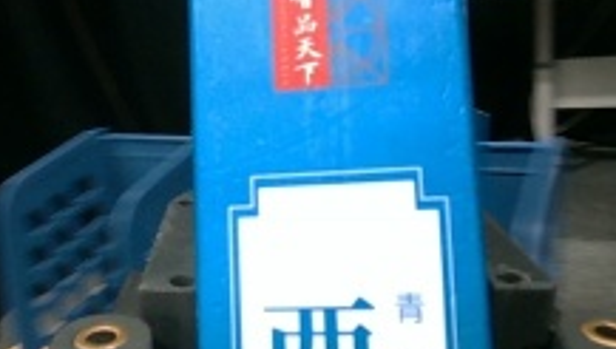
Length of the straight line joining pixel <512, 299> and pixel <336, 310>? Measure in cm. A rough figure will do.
2 cm

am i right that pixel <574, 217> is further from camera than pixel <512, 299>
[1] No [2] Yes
2

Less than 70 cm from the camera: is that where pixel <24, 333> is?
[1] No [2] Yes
2

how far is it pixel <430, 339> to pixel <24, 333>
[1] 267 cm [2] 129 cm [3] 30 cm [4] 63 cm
3

